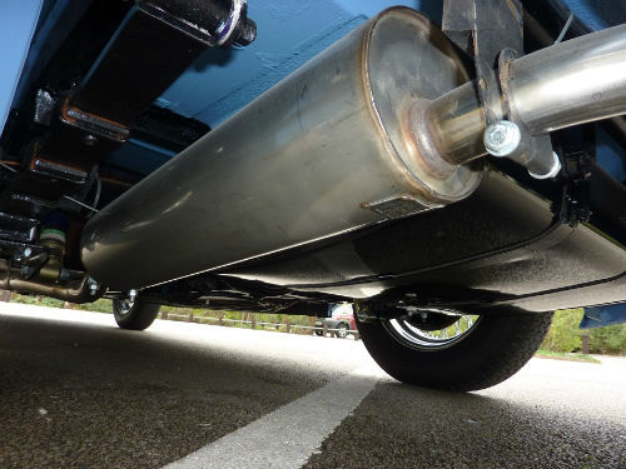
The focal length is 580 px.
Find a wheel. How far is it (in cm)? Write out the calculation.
Location: (453, 348)
Edge pixels: (368, 350), (541, 340)
Size in pixels = √((541 − 368)² + (350 − 340)²) = 173 px
True size ≈ 55.0 cm
Depth = focal length × true size / size in pixels = 580 × 55.0 / 173 = 184.4 cm
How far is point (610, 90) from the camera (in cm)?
82.6
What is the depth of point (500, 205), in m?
1.18
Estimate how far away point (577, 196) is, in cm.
116.2
